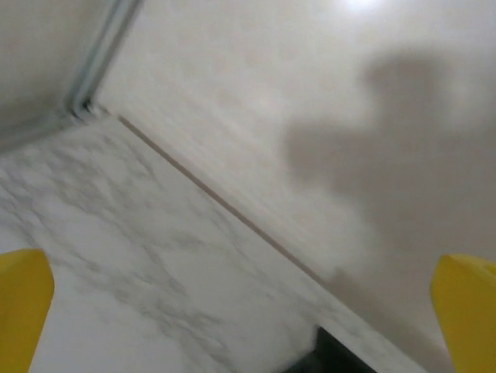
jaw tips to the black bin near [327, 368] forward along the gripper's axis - 13cm
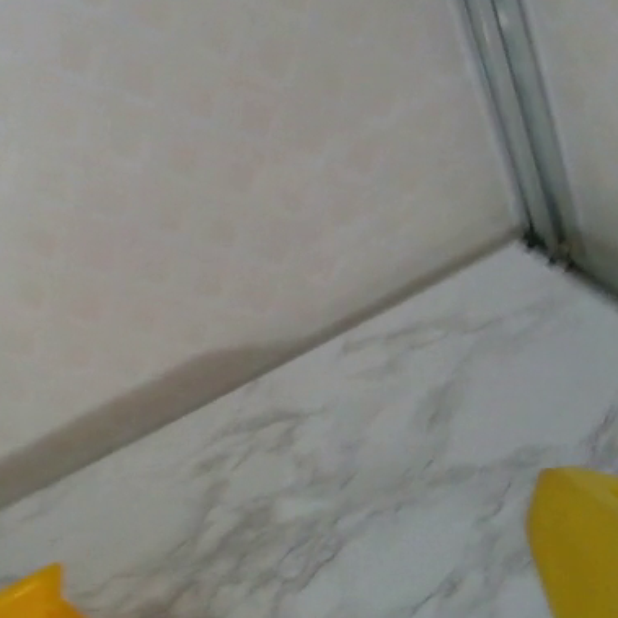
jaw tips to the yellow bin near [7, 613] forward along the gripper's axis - 17cm
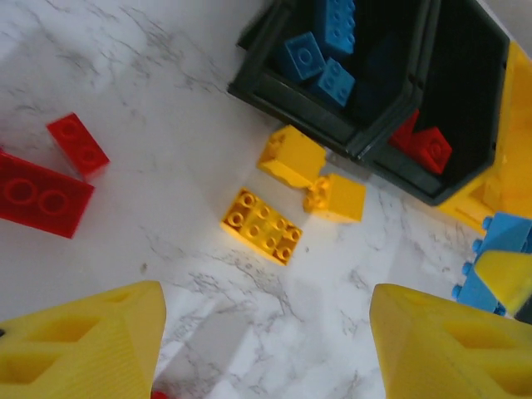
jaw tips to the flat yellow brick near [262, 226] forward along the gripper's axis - 13cm
